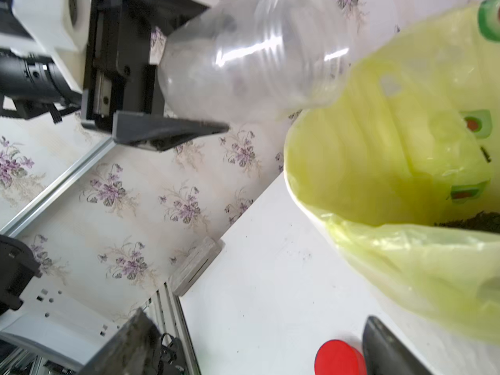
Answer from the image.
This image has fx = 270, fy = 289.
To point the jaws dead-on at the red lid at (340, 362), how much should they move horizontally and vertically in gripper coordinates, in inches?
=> right 4.7 inches; down 11.2 inches
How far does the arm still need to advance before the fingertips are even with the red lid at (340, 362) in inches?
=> 6.3 inches
